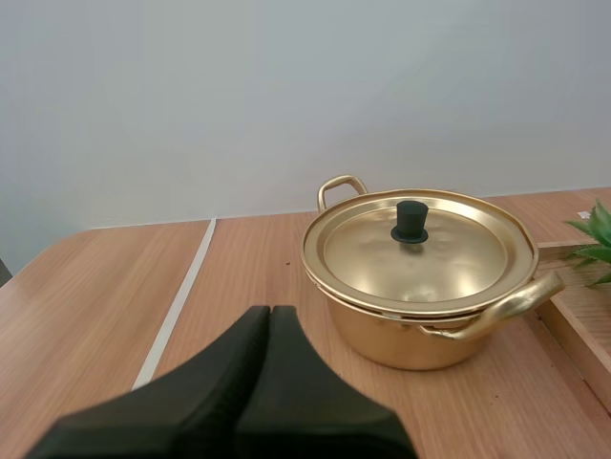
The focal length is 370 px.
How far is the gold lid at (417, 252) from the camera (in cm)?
26.1
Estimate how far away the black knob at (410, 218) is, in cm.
27.3
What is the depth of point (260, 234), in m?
0.457
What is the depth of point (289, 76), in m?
0.410
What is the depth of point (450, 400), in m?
0.245
